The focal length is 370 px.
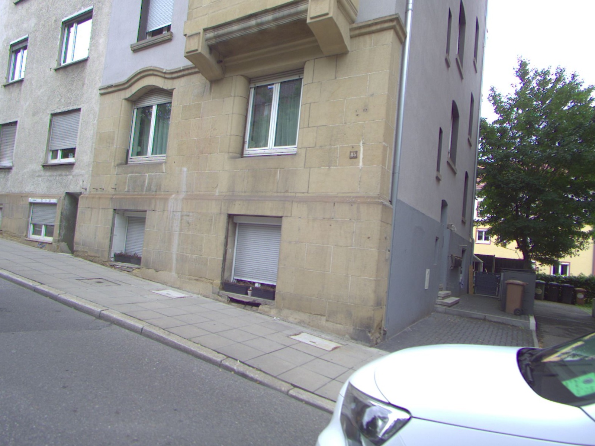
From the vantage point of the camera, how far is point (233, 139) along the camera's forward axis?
816 cm

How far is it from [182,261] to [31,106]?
383 inches

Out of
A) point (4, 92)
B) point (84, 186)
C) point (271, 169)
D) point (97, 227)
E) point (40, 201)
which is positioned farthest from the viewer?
point (4, 92)

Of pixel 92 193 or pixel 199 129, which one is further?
pixel 92 193

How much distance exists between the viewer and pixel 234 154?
8135mm

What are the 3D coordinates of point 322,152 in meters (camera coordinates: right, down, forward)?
(0.47, -1.28, 6.92)

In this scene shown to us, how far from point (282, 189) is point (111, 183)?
577 centimetres

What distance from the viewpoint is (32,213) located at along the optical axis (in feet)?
41.3

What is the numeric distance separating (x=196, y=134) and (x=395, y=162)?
15.7 ft

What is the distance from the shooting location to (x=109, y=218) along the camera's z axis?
1008 centimetres

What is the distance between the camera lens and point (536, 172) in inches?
707

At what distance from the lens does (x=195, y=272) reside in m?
8.17

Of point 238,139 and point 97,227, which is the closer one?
point 238,139

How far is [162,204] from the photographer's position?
9008 millimetres

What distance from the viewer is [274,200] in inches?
286

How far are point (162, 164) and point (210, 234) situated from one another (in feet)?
8.20

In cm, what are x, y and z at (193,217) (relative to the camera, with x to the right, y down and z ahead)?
(-238, -11, 843)

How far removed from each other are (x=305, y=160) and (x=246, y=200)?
59.8 inches

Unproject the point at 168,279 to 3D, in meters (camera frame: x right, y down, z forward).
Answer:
(-3.03, 1.28, 8.64)

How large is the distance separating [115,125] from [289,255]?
6.96m

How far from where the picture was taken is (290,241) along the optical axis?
274 inches

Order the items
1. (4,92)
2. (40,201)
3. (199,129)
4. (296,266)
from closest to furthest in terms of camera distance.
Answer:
1. (296,266)
2. (199,129)
3. (40,201)
4. (4,92)

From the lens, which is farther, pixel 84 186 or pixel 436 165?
pixel 84 186
